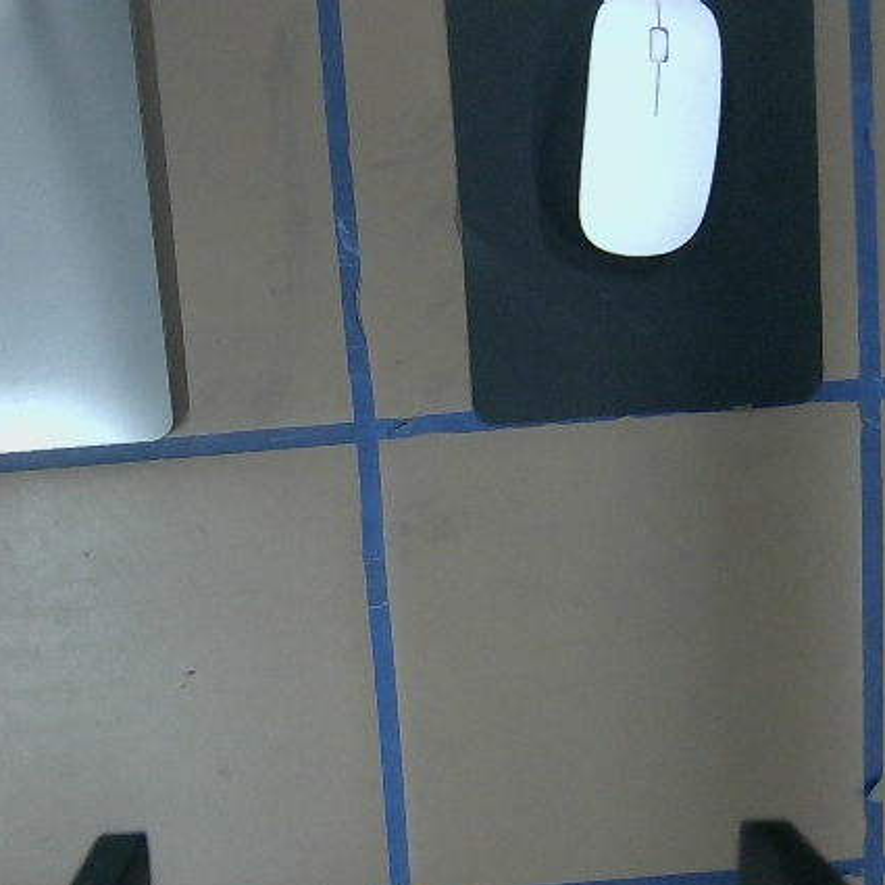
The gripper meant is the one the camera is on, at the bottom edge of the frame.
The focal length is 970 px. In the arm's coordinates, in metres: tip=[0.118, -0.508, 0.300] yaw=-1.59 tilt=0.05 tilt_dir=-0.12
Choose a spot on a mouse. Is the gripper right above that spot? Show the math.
Mouse: pixel (656, 51)
Where the gripper would land: (391, 578)
Gap right in the picture ~ 0.119 m
Gap up in the picture ~ 0.230 m
Picture right, in the arm's axes = (cos(yaw), sin(yaw)) = (cos(-1.59), sin(-1.59)) = (-0.019, -1.000)
Picture up, in the arm's axes = (-sin(yaw), cos(yaw)) = (1.000, -0.019)
Move = gap right * picture right + gap up * picture up = 0.119 * (-0.019, -1.000) + 0.230 * (1.000, -0.019) = (0.228, -0.123) m
Goal = tip + move = (0.118, -0.508) + (0.228, -0.123) = (0.346, -0.631) m
Distance to move = sqrt(0.228**2 + (-0.123)**2) = 0.259 m
Lined up (within 0.02 m)? 0.259 >= 0.02, so no
